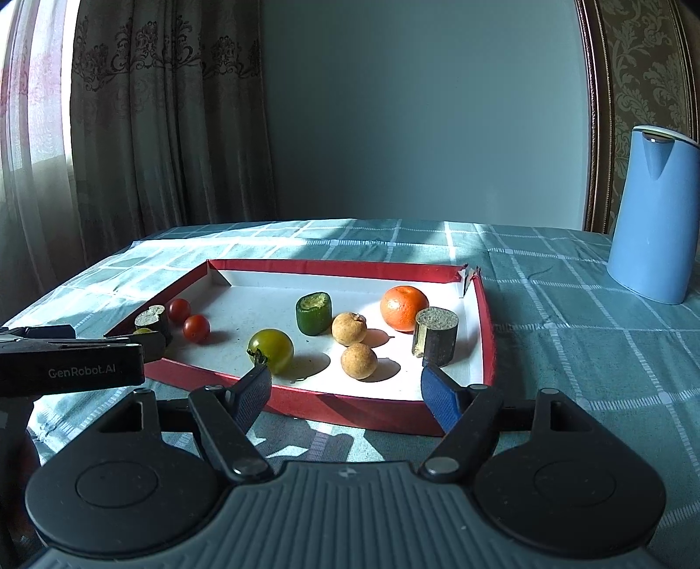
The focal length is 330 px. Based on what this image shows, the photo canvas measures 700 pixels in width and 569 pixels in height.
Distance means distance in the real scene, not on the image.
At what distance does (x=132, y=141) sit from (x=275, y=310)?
0.884 m

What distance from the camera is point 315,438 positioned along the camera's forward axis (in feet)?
0.617

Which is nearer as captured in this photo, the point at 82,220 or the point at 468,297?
the point at 468,297

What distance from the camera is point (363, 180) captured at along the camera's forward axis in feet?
3.897

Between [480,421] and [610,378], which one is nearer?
[480,421]

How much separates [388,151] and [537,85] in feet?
1.938

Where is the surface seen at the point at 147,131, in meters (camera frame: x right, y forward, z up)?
(-0.606, 0.768, 0.488)

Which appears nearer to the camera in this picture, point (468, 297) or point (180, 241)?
point (468, 297)

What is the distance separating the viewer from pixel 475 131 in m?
0.921

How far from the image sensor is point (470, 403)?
0.091 m

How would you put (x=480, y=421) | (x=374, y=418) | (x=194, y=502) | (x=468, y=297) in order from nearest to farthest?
(x=194, y=502) < (x=480, y=421) < (x=374, y=418) < (x=468, y=297)

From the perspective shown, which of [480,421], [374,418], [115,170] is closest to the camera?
[480,421]

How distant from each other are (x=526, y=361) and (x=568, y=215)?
91.0 cm

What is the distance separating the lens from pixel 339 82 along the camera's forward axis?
1055 millimetres

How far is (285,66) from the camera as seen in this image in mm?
1107

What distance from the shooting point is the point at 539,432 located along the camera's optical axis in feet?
0.207

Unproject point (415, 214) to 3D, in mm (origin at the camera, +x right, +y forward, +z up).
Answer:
(249, 1154, 285)

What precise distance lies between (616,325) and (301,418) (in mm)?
324

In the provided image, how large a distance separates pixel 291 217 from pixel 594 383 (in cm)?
134.5

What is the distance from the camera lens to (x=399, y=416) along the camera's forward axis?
175mm

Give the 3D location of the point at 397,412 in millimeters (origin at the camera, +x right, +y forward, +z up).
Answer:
(28, 174, -67)

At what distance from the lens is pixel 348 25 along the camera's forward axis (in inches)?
36.63

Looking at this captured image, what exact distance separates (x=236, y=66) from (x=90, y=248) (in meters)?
0.910
